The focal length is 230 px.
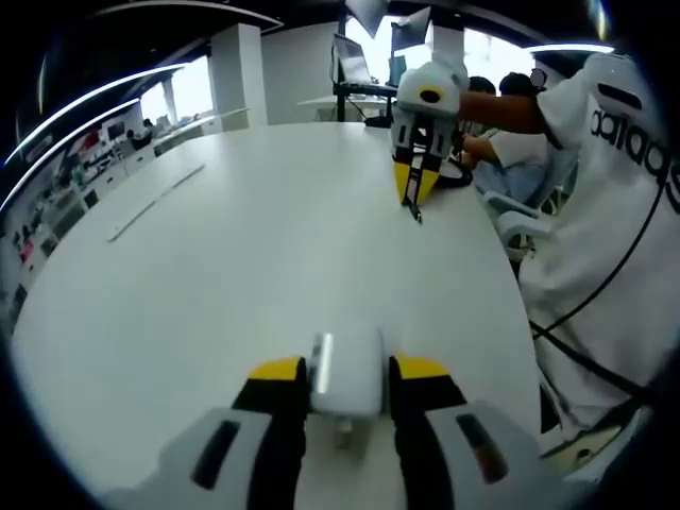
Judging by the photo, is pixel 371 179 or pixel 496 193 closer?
pixel 371 179

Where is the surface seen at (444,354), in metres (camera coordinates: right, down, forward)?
(0.066, 0.067, 0.127)

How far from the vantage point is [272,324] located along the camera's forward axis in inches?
5.83

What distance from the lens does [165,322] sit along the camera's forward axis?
14.1 cm

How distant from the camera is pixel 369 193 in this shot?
28.5 centimetres

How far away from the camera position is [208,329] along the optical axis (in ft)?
0.465

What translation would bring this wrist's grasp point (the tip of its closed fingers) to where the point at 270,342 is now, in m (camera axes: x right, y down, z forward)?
(-0.048, 0.010, 0.013)

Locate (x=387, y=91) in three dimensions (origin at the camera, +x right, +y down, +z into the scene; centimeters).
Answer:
(16.4, -62.0, 68.6)

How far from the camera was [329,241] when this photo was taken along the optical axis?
214mm

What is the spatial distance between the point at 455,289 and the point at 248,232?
214mm

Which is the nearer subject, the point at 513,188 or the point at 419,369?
the point at 419,369

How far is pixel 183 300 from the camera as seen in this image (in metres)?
0.160

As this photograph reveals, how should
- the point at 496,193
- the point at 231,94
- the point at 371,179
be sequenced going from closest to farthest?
1. the point at 371,179
2. the point at 496,193
3. the point at 231,94

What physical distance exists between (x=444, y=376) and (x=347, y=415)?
1.67 inches

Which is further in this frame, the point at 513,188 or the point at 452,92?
the point at 513,188

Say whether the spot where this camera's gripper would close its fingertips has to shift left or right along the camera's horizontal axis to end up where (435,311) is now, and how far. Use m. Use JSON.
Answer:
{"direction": "right", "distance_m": 0.070}

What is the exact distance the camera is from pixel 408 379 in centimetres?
7.9

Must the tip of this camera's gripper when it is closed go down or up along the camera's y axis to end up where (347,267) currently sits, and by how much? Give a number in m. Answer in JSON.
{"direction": "up", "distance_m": 0.039}

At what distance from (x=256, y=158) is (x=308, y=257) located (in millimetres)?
346

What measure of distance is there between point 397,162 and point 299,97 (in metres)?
5.166

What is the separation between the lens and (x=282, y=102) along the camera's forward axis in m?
4.155

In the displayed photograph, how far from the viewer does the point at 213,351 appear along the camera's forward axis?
12.9 centimetres

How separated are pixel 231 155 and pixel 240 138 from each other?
0.717 feet

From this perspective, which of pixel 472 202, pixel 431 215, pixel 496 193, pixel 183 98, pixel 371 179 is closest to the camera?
pixel 431 215

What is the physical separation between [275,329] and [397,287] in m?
0.097

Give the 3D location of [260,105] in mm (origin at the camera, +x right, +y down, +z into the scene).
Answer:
(-1690, -2984, 3575)

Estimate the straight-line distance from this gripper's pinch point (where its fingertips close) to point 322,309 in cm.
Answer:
3.8
